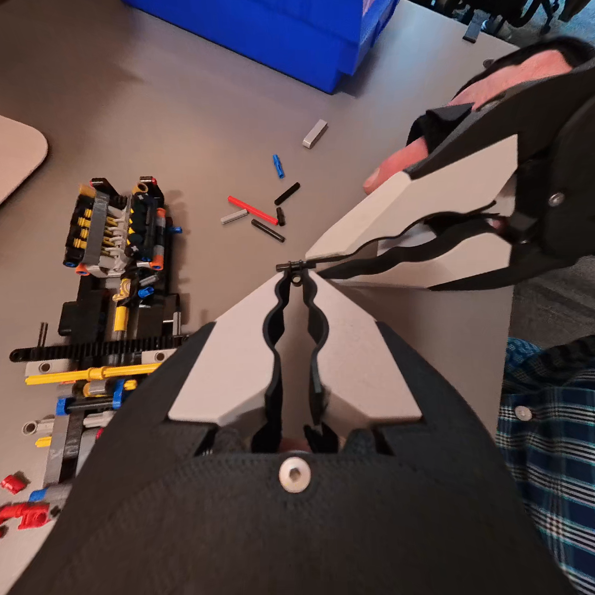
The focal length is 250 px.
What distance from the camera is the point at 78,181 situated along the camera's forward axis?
0.680 feet

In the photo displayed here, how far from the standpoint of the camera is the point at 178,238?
0.202m

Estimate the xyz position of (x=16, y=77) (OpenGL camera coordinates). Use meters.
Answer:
(-0.258, 0.202, -0.235)

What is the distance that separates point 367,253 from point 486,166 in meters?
0.116

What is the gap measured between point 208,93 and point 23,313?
255 millimetres

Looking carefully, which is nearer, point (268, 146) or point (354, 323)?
point (354, 323)

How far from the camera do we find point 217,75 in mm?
271

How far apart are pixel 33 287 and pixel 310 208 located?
0.214 metres

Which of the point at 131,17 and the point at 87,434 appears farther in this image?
the point at 131,17

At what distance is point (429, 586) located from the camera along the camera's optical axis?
37 mm

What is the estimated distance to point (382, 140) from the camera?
0.270m

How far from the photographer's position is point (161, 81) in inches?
10.14

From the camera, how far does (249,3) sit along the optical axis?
0.789 feet

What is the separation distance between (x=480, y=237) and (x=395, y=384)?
98mm

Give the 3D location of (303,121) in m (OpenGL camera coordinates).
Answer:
(0.007, 0.182, -0.265)

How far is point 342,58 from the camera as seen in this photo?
246mm
